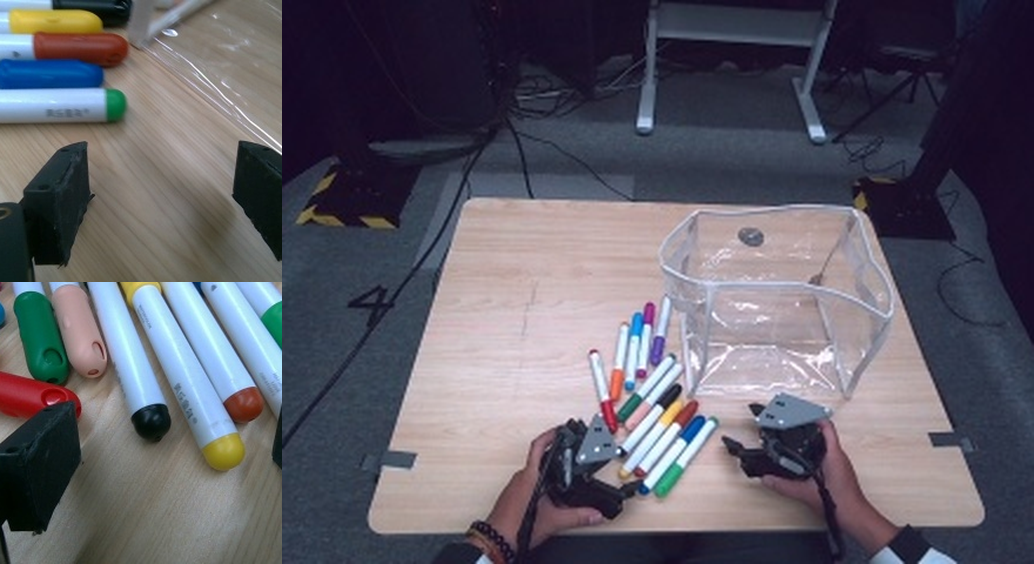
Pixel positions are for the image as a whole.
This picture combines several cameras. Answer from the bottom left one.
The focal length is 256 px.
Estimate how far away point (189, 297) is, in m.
0.117
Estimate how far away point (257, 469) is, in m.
0.098
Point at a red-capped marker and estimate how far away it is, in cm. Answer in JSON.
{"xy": [15, 391], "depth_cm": 9.6}
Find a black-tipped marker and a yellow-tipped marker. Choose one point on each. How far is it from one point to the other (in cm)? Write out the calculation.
Black-tipped marker: pixel (151, 422), depth ≈ 9.3 cm
Yellow-tipped marker: pixel (223, 451), depth ≈ 9.0 cm
Difference across the image ≈ 2.8 cm
Depth difference = 9.3 - 9.0 = 0.3 cm
Distance = √(difference across the image² + depth difference²) = √(2.8² + 0.3²) = 2.8 cm
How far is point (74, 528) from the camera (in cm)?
8.9
